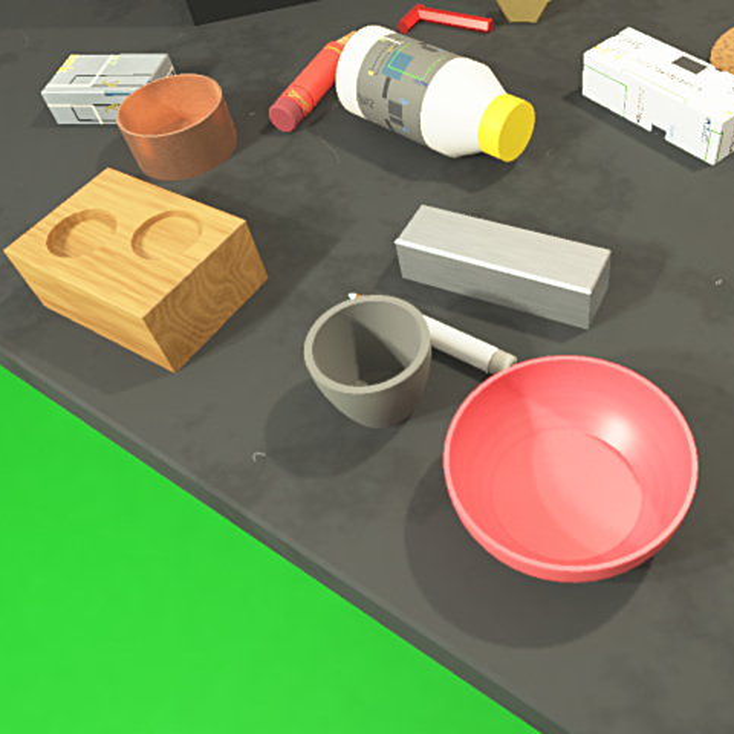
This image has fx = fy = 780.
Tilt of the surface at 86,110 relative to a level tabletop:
90°
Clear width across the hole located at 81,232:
0.033 m
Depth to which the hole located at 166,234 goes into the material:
0.004 m
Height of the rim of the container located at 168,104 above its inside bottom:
0.027 m
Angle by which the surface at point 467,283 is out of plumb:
0°
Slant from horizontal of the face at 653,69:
0°
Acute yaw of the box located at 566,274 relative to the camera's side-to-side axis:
29°
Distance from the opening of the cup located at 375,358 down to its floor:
0.034 m
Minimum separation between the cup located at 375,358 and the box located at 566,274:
0.041 m
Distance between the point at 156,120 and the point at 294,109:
0.087 m
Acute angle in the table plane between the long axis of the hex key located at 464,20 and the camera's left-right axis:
33°
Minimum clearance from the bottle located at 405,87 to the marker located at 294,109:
0.026 m
